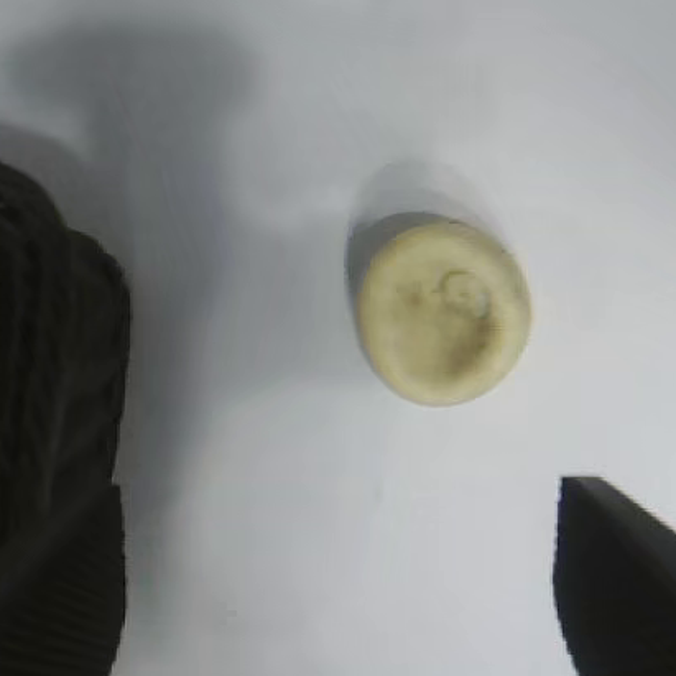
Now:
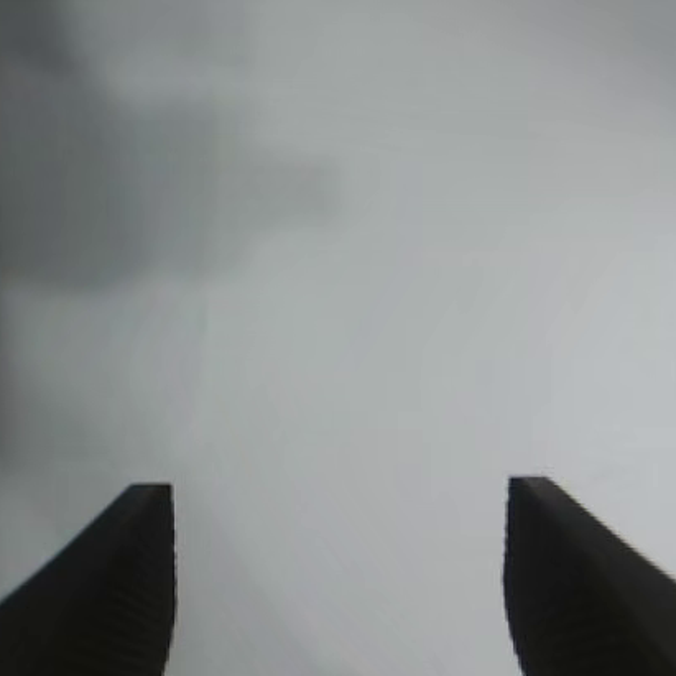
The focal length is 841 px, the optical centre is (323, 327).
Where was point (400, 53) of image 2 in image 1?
[625, 239]
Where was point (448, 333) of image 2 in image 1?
hidden
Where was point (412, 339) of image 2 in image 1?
hidden
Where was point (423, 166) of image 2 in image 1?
[636, 350]
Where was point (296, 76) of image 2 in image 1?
[517, 248]
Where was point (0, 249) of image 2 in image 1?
[205, 372]
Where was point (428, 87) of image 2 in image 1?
[650, 275]
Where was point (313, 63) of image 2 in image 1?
[535, 238]
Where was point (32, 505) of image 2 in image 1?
[181, 633]
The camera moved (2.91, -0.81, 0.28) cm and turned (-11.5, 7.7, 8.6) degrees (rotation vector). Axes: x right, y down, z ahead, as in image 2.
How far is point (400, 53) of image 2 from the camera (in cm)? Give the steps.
Match in image 1: (625, 239)
Lens distortion: small
Without the rotation = (625, 239) rotated by (11.5, -7.7, -8.6) degrees = (484, 32)
Disparity in x = 484 − 400 = 84 px
Pixels from centre = 484 − 323 = 161 px
Depth = (focal length × move right − pixels from centre × move ahead) / disparity = (841 × 2.91 − 161 × 0.28) / 84 = (2447.31 − 45.08) / 84 = 2402.23 / 84 = 28.6 cm
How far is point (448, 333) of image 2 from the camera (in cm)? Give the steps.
Match in image 1: hidden, so can't triangulate
Depth ≈ 31.1 cm
